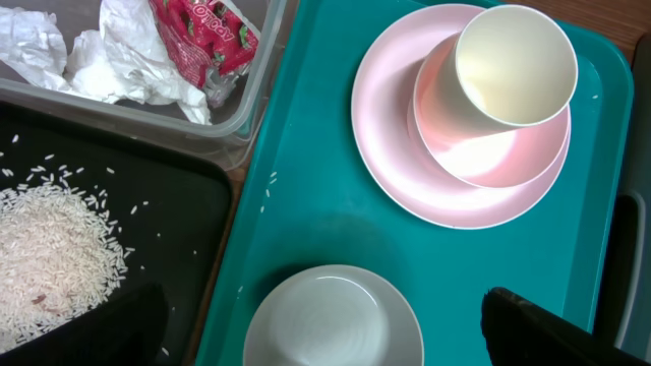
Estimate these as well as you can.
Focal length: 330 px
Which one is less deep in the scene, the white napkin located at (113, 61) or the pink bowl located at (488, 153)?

The white napkin.

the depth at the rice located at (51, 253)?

0.239 metres.

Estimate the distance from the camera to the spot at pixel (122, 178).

0.257 metres.

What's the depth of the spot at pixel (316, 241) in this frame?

0.268 metres.

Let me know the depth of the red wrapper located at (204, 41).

0.213 metres.

